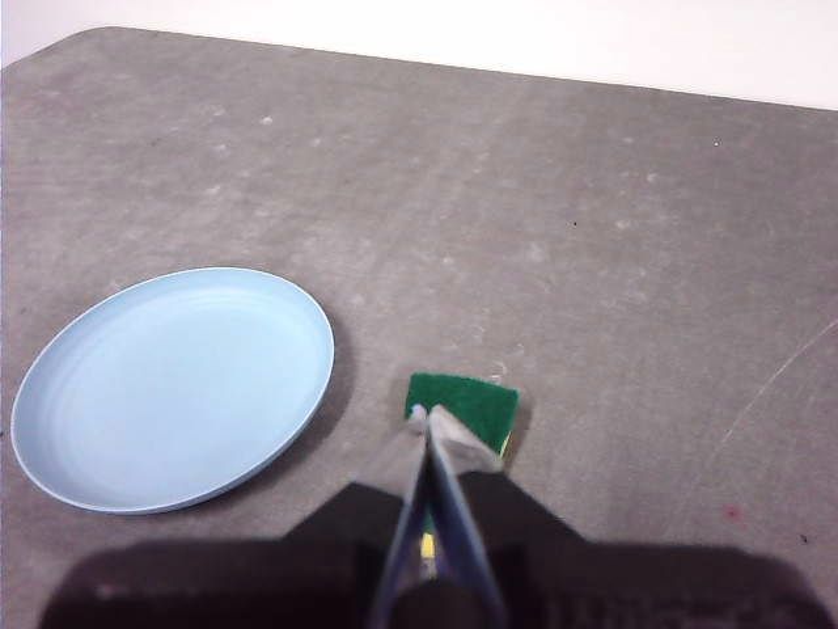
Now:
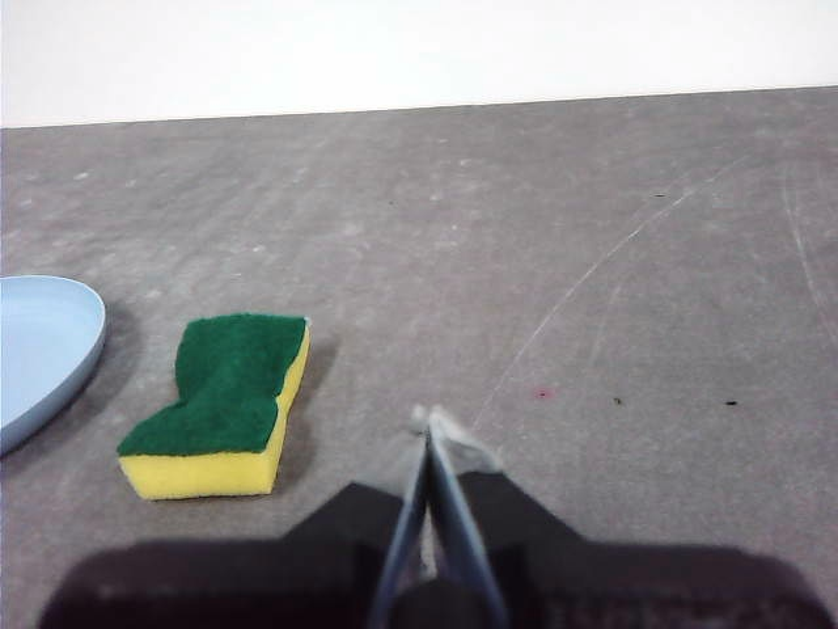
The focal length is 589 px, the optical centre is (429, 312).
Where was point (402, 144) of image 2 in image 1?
[584, 137]
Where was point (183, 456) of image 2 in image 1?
hidden
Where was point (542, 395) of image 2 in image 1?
[731, 514]
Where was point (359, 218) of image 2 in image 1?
[544, 238]
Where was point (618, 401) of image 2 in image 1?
[805, 540]
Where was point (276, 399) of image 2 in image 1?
hidden
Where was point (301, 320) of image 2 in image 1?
[514, 393]
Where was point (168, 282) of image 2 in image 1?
[369, 287]
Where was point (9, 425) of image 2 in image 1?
[274, 454]
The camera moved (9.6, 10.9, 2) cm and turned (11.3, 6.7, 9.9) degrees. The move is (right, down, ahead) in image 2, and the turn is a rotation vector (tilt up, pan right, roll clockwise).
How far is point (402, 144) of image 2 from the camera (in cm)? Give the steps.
In image 1: (584, 137)
Lens distortion: small
Corrected for the turn = (584, 137) rotated by (-11.3, -6.7, -9.9) degrees = (487, 243)
Shift in y = 243 − 144 = 99 px
Pixels from centre = 243 − 312 = -69 px
Depth = (focal length × move down − pixels from centre × move ahead) ÷ shift = (589 × 10.9 − (-69) × 2) ÷ 99 = (6420.1 − (-138)) ÷ 99 = 6558.1 ÷ 99 = 66.2 cm
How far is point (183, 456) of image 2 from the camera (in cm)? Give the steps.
In image 1: hidden, so can't triangulate
Depth by eye ≈ 24.3 cm
